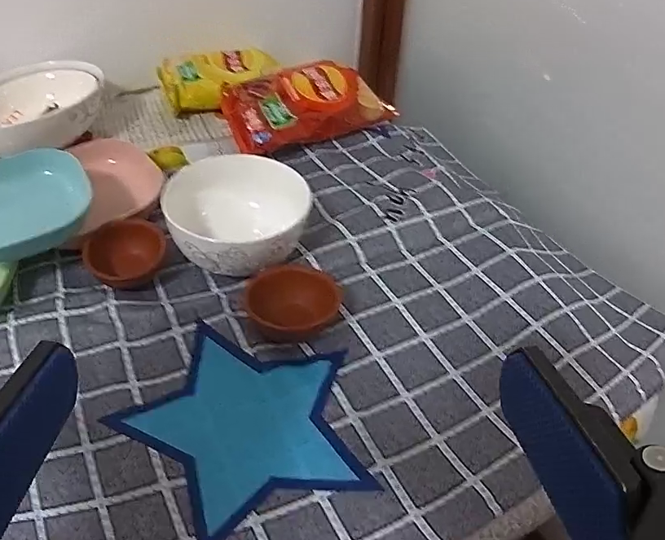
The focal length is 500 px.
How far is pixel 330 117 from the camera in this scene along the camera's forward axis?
21.69 inches

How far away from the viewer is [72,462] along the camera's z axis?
27.4 cm

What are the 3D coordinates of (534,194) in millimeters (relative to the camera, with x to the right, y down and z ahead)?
(258, -90, 600)

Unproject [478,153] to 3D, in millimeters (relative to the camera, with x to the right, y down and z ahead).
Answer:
(208, -159, 672)

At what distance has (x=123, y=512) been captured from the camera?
259 mm

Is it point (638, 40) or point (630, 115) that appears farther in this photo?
point (630, 115)

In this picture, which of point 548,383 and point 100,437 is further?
point 100,437

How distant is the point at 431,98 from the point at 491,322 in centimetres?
45.4

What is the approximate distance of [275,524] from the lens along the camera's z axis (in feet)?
0.881

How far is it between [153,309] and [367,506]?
21.1 cm

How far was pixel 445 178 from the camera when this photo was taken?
0.548m

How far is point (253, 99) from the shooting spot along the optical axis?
20.94 inches

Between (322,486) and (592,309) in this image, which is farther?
(592,309)

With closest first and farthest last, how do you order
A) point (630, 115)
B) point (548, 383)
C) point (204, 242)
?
point (548, 383), point (204, 242), point (630, 115)

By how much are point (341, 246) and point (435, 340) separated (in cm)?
11.9

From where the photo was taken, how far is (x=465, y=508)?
0.280 m

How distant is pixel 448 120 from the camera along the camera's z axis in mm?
712

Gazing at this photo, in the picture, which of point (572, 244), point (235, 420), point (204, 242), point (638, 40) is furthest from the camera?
point (572, 244)

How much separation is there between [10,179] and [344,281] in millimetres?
332

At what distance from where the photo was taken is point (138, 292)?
0.384 metres

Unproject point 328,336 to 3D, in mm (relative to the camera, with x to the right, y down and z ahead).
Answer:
(-2, 50, 372)

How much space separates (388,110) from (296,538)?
19.11 inches

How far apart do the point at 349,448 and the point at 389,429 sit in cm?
3.0
